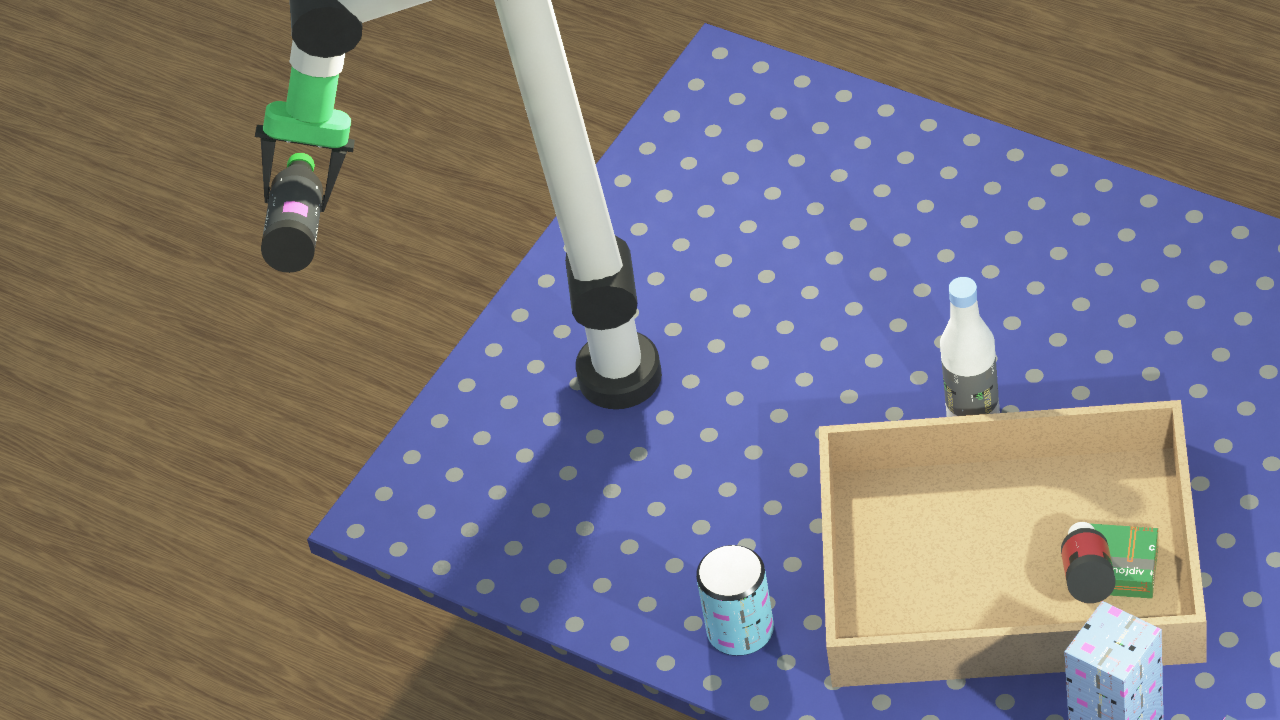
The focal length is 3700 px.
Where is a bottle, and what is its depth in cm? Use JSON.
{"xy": [968, 356], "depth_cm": 406.7}
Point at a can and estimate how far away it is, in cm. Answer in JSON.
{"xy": [735, 600], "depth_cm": 394.5}
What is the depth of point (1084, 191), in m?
4.39
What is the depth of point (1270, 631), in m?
3.96
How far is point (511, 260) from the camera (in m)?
5.37
